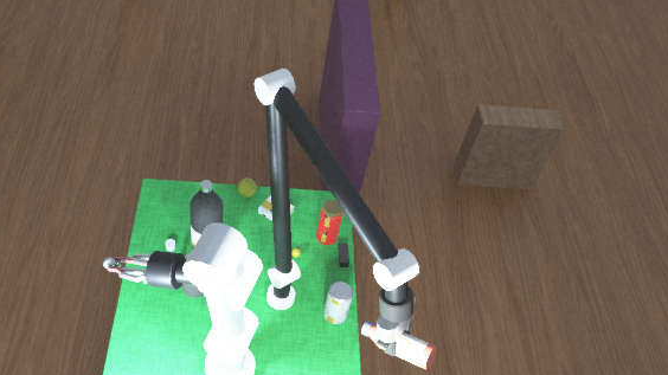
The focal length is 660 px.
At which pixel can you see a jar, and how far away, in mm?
(329, 222), 1916 mm

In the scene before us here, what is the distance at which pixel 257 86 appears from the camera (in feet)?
4.591

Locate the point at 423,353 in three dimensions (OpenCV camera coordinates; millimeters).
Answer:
(184, 342, 1367)

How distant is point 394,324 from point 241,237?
0.357 meters

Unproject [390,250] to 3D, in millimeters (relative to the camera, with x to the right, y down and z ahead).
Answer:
(106, 120, 1270)

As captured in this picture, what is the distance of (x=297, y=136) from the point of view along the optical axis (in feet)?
4.455

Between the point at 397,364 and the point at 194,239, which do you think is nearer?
the point at 194,239

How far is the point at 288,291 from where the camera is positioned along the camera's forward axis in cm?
179.6

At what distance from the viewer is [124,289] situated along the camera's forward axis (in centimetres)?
179.4

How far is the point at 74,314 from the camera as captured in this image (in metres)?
2.605

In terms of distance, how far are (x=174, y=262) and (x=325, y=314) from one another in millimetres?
533

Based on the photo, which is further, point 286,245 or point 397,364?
point 397,364

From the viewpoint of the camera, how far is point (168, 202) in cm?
202.4

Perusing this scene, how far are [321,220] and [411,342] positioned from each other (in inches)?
24.58

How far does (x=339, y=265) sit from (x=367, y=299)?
95.7 centimetres

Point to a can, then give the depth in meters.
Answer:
[338, 302], 1.733 meters

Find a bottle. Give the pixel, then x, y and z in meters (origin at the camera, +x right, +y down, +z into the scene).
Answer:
(406, 347), at (0.152, 0.334, 1.383)

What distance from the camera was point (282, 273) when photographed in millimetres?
1724

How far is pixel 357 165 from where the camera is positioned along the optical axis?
285.2 centimetres
